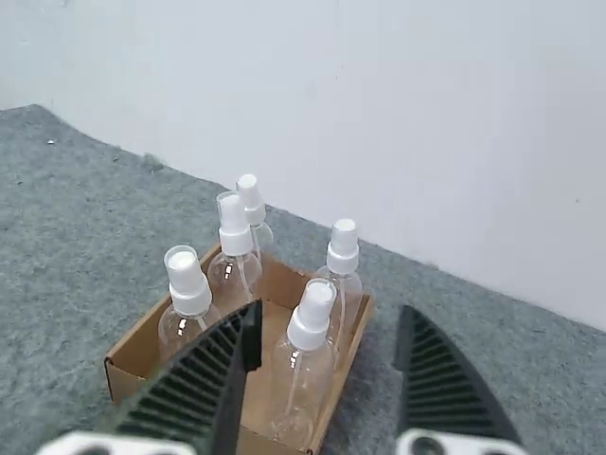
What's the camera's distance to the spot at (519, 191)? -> 42.7 centimetres.
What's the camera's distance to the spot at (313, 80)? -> 46.0 centimetres.
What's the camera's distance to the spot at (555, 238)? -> 43.2 centimetres.
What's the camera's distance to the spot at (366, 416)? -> 32.4 centimetres.
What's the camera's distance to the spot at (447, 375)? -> 9.5 centimetres.
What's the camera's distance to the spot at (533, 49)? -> 36.3 centimetres.
